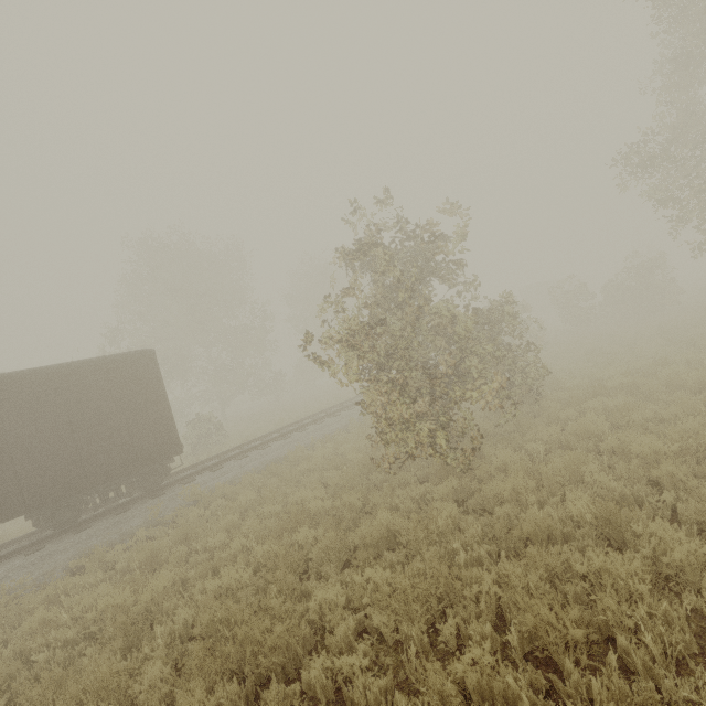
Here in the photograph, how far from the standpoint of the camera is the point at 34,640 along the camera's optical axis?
19.5 ft

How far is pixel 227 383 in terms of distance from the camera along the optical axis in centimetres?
2723

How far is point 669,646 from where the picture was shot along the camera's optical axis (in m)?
3.33

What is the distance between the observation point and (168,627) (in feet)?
17.3

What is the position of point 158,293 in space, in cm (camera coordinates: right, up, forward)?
(-1508, 457, 2734)

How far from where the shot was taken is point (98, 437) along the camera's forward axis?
34.4 feet

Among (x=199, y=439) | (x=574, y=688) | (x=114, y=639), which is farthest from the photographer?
(x=199, y=439)

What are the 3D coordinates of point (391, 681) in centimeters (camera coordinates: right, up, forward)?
(39, -337, 363)

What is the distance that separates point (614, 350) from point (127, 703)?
16.9 meters

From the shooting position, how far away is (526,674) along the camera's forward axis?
328 centimetres

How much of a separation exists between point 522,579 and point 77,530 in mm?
12009

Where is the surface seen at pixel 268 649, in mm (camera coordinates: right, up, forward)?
(-1013, -3556, 4238)

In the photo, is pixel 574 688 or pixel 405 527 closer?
pixel 574 688

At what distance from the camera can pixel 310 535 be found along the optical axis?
21.0 ft

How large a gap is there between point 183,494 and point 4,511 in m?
4.28

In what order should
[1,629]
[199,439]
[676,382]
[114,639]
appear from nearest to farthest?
[114,639], [1,629], [676,382], [199,439]

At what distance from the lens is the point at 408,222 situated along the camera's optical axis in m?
9.57

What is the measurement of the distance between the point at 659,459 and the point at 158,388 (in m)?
13.2

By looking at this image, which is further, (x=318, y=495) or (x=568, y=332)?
(x=568, y=332)

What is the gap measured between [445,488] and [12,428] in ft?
36.2

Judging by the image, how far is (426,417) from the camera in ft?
27.6

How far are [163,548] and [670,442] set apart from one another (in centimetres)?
1037

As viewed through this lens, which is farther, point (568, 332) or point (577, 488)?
point (568, 332)
